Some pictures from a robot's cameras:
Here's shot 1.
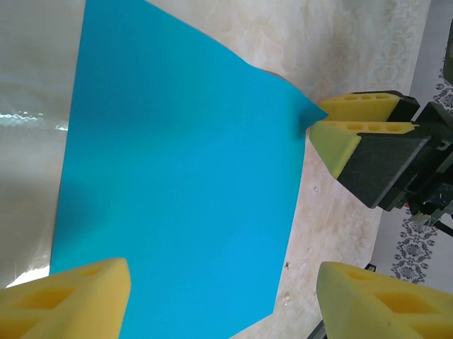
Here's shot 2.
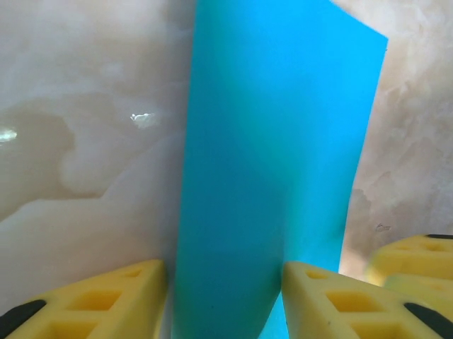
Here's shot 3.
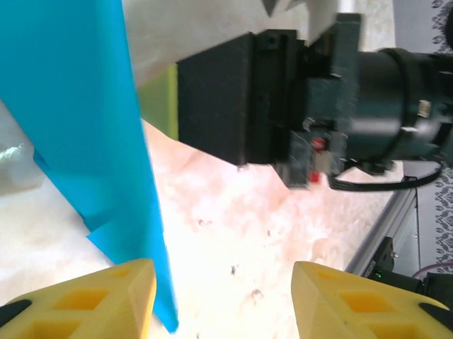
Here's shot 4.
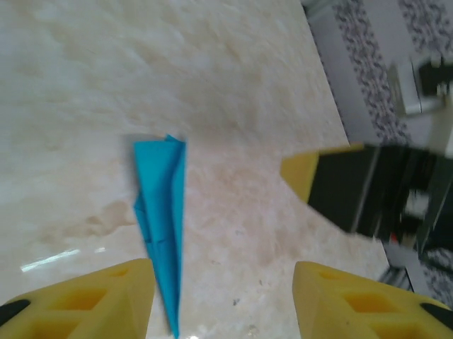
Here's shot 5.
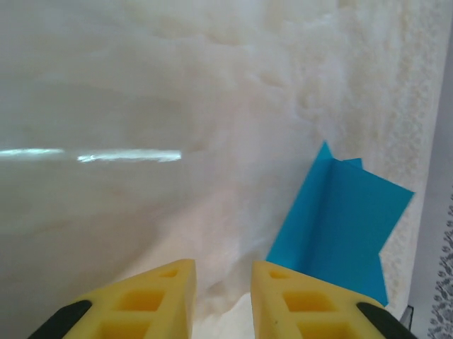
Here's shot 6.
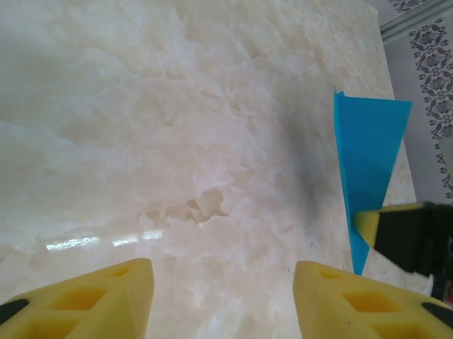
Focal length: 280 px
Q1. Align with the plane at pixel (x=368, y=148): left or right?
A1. right

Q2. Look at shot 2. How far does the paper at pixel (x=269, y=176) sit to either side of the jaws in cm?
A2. 1.6 cm to the right

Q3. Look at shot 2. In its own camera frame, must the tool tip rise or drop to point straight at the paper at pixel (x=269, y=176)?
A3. up

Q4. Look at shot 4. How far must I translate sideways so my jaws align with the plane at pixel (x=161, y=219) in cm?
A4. 6.2 cm to the left

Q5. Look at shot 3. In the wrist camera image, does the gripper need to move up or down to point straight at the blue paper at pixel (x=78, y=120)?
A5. up

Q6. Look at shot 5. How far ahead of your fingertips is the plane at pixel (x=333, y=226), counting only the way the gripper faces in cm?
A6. roughly 7.9 cm

